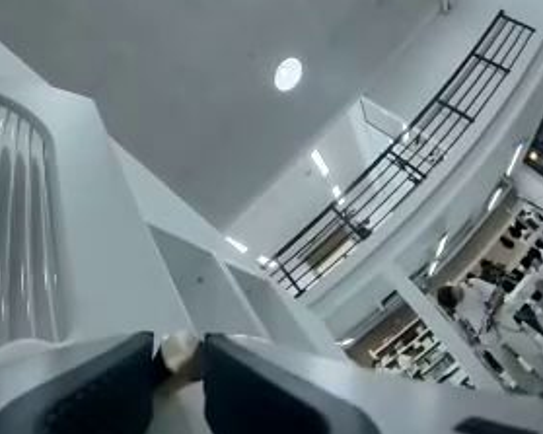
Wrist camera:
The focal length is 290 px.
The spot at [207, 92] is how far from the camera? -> 4.76 m.
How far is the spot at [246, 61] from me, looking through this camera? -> 4.70 m.
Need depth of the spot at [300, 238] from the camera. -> 5.87 m.
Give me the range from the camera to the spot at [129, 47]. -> 3.53 m.
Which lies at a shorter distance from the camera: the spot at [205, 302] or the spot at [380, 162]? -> The spot at [205, 302].
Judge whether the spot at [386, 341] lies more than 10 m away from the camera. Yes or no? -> No.
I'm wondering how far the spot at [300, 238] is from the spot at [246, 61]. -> 3.40 m.
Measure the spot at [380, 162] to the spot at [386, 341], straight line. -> 4.79 m.
